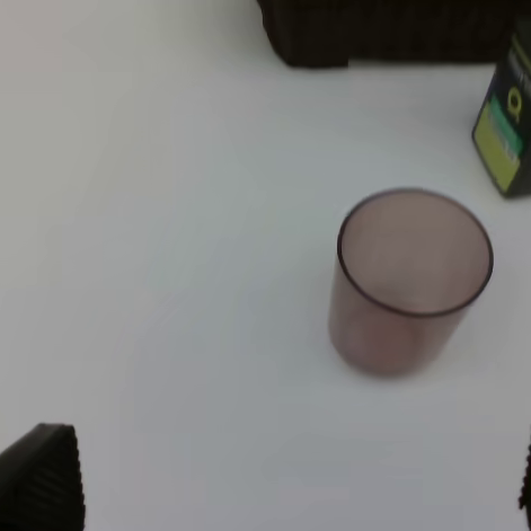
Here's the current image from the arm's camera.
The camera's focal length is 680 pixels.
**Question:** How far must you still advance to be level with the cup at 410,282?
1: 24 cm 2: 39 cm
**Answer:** 1: 24 cm

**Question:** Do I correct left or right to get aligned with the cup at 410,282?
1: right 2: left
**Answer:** 1: right

